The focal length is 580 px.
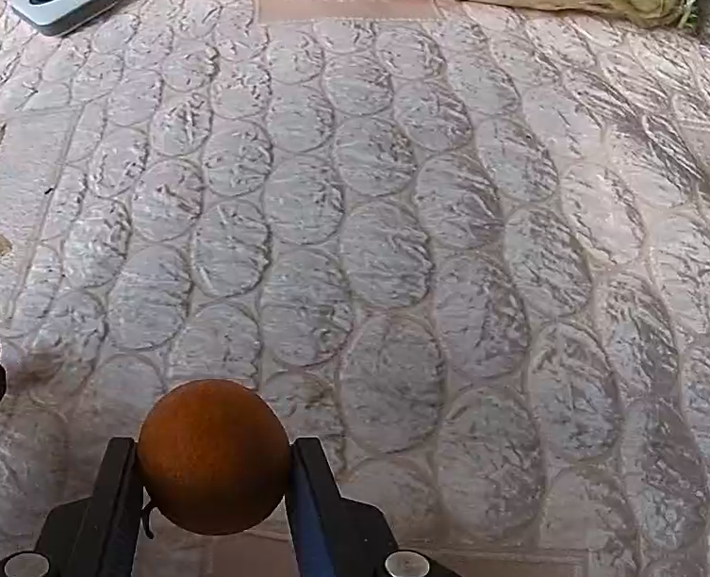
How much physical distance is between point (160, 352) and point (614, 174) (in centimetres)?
18.2

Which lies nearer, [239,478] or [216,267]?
[239,478]

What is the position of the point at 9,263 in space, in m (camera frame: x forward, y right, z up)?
(0.211, -0.142, 0.012)

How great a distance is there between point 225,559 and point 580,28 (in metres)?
0.285

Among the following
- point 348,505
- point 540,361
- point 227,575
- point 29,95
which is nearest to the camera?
point 348,505

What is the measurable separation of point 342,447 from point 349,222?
0.272ft

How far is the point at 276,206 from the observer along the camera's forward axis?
0.707 ft

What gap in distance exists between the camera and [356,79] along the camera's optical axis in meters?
0.255

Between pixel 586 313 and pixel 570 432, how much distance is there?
0.041m

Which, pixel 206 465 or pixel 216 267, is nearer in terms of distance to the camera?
pixel 206 465

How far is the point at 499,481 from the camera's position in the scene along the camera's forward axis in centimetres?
15.3

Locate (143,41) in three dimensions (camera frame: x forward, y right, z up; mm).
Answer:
(294, -113, 143)

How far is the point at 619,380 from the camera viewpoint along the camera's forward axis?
0.547ft

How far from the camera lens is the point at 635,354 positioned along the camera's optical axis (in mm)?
171

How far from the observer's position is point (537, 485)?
0.152 m

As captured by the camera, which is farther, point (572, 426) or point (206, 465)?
point (572, 426)

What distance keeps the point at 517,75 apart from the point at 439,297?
0.126 m

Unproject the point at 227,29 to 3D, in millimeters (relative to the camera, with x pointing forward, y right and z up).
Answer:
(289, -63, 142)

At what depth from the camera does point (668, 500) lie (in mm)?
144

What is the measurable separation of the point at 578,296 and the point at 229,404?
0.126 metres

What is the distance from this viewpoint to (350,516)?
9.4 centimetres

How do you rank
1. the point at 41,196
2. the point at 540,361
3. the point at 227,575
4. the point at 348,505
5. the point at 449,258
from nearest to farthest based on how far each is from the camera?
the point at 348,505
the point at 227,575
the point at 540,361
the point at 449,258
the point at 41,196

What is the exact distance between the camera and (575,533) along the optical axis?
14.3 cm
